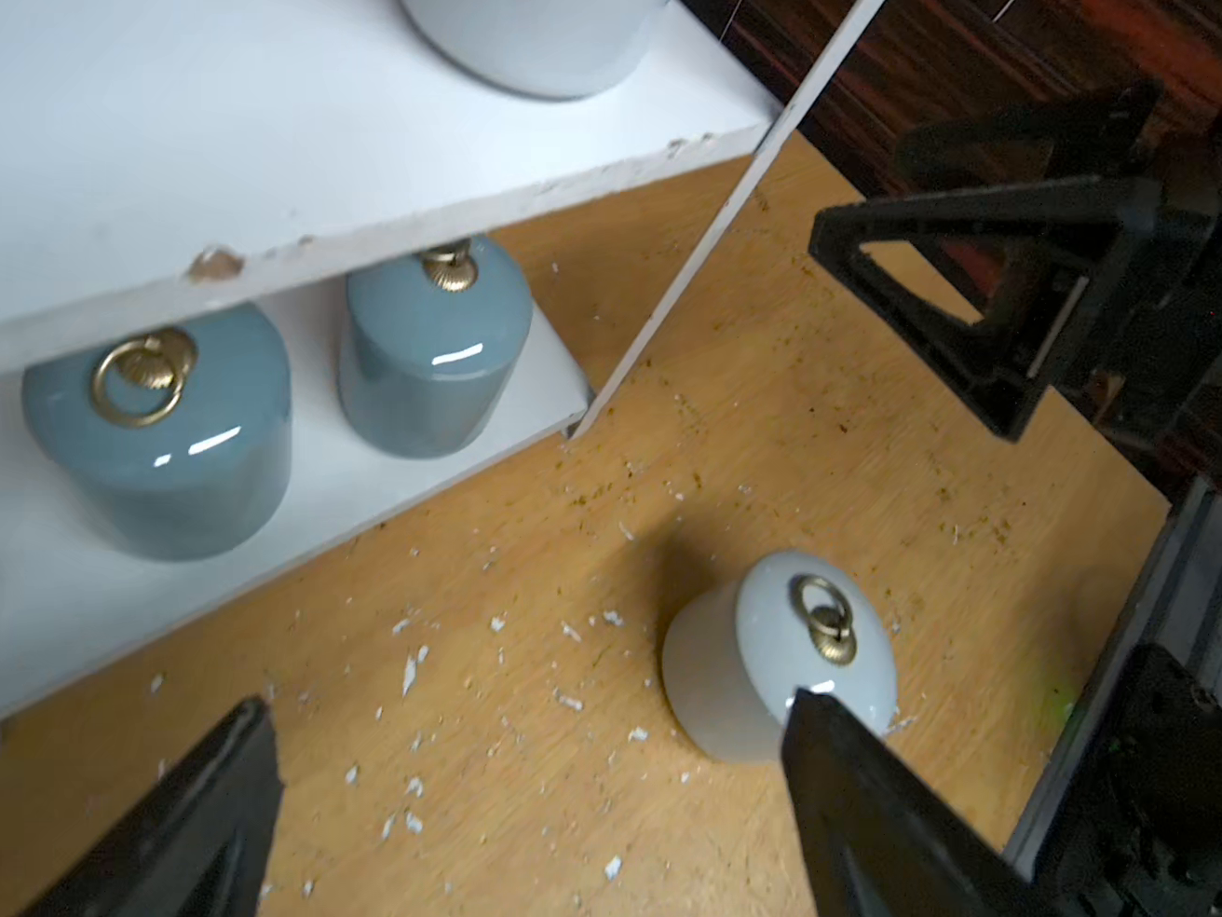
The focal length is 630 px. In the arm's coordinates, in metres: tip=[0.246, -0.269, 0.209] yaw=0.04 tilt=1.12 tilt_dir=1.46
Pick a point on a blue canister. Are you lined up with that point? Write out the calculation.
Blue canister: pixel (156, 416)
Spot straight below the gripper: (373, 808)
Offset right in the image ≈ -0.087 m
Offset up in the image ≈ 0.082 m
Image right, in the arm's axes = (cos(yaw), sin(yaw)) = (cos(0.04), sin(0.04)) = (0.999, 0.040)
Image up, in the arm's axes = (-sin(yaw), cos(yaw)) = (-0.040, 0.999)
Move = offset right × image right + offset up × image up = -0.087 × (0.999, 0.040) + 0.082 × (-0.040, 0.999) = (-0.090, 0.078) m
Target = tip + move = (0.246, -0.269) + (-0.090, 0.078) = (0.156, -0.191) m
Length of the move = √((-0.090)² + 0.078²) = 0.119 m
Lined up (within 0.02 m)? 0.119 ≥ 0.02, so no
